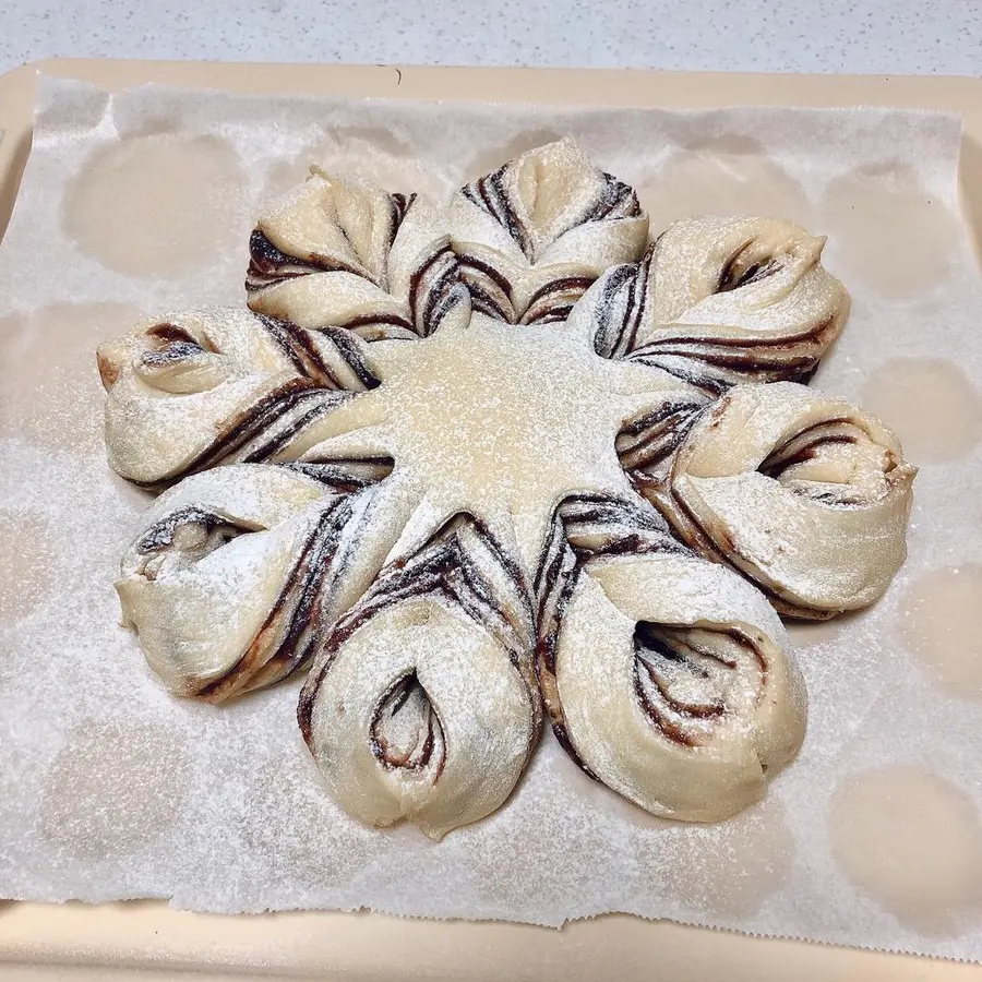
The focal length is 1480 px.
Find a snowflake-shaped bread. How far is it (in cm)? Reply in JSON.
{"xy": [507, 489], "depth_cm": 48.9}
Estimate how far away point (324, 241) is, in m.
0.55
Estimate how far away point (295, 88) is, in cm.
62.2
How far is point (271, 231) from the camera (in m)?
0.55
